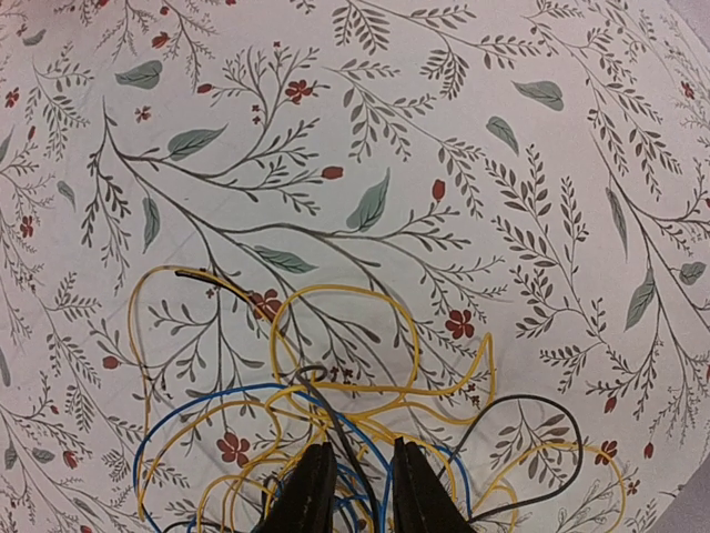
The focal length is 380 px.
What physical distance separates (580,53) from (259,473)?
11.77 inches

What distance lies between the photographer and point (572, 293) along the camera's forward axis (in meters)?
0.172

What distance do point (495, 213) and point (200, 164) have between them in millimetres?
146

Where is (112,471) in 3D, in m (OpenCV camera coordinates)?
(-0.139, 0.118, 0.163)

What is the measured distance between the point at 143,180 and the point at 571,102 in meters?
0.237

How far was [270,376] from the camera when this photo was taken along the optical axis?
16.8 cm

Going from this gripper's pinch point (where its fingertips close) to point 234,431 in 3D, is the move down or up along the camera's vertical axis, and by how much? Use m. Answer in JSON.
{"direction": "down", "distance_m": 0.029}

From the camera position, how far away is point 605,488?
0.168 m

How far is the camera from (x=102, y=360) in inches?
6.53

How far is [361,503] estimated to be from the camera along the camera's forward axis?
0.165 metres

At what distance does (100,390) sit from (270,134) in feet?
0.535

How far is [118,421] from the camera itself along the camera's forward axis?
16.4 centimetres

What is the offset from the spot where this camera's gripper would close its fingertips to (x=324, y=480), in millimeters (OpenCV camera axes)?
(-9, -1, -13)

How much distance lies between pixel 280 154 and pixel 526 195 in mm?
122

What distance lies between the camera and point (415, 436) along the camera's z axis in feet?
0.550

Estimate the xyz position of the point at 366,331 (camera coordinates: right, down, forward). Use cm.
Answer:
(0.5, 3.0, 16.9)

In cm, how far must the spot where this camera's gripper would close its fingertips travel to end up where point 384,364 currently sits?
7.7

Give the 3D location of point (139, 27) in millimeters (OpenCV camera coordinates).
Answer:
(-134, -146, 175)

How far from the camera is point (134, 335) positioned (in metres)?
0.167

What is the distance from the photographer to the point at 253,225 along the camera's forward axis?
171 millimetres

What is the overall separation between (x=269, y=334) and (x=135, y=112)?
14.1 cm

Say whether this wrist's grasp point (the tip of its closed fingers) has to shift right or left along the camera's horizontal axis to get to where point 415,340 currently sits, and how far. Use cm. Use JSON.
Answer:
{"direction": "right", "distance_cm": 2.5}
